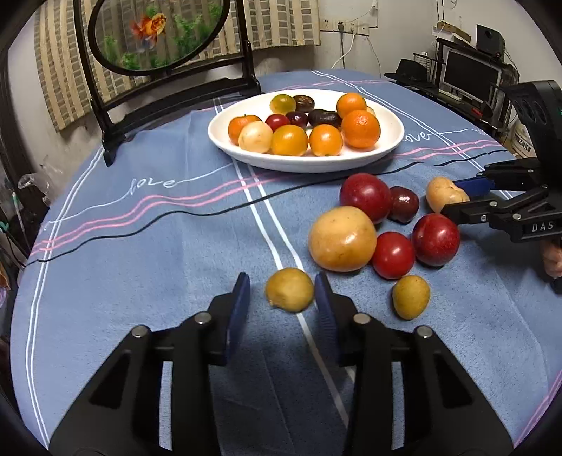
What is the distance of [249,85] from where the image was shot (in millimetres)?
399

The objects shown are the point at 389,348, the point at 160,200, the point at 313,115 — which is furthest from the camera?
the point at 313,115

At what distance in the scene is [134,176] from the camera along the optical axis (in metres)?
0.248

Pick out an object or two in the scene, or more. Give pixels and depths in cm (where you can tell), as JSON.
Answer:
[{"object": "black-framed goldfish screen", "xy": [158, 35]}, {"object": "big yellow fruit", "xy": [342, 239], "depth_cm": 12.2}, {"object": "monitor", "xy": [470, 75]}, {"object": "white plate", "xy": [305, 163], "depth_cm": 17.6}, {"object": "small yellow fruit", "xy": [289, 291], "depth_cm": 11.6}]

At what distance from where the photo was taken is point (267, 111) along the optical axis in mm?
320

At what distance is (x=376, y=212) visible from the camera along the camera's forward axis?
145 millimetres

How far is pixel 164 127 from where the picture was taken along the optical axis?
366mm

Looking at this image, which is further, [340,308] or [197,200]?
[197,200]

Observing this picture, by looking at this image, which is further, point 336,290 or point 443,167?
point 443,167

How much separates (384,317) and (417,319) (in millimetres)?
24

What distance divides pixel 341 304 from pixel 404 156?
0.718 feet

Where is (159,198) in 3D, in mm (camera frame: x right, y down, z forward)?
(-125, -25, 198)

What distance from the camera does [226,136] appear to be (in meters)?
0.254

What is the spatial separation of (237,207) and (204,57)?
923mm

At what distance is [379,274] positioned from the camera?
0.426 ft

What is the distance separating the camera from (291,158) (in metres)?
0.174

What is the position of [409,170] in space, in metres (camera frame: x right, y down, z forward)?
(0.145, -0.059, 0.209)

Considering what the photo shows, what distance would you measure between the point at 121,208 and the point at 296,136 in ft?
0.700
